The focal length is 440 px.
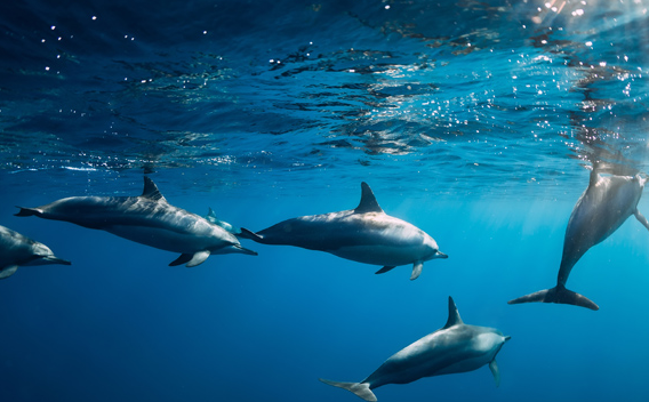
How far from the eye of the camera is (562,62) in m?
9.28

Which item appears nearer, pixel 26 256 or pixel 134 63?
pixel 26 256

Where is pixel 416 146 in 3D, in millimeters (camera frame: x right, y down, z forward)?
(3911, -2273, 18333)

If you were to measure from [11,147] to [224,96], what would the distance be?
1222 cm

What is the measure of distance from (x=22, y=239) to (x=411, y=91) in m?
8.99

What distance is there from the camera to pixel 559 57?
9.07 metres

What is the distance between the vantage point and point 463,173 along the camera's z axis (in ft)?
82.9

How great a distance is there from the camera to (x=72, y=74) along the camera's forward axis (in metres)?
10.8

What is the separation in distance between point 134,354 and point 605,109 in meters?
59.6

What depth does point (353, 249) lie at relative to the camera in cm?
550

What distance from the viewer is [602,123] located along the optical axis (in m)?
13.6

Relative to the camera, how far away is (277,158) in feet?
69.8

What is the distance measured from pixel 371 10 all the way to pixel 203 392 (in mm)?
44115

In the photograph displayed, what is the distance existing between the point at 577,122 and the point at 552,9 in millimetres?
7609

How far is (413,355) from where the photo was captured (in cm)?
599

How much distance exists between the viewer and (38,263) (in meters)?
6.27

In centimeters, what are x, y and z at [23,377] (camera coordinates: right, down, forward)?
(-2751, 1625, 4289)

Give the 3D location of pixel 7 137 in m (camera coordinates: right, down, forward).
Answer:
(-11.69, -2.36, 17.31)

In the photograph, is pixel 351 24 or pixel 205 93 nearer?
pixel 351 24

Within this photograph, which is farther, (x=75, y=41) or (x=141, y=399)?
(x=141, y=399)

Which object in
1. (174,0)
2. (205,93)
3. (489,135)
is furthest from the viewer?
(489,135)

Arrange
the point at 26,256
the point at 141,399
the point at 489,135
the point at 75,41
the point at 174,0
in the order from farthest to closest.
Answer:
the point at 141,399 > the point at 489,135 > the point at 75,41 > the point at 174,0 > the point at 26,256

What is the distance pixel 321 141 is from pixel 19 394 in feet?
121
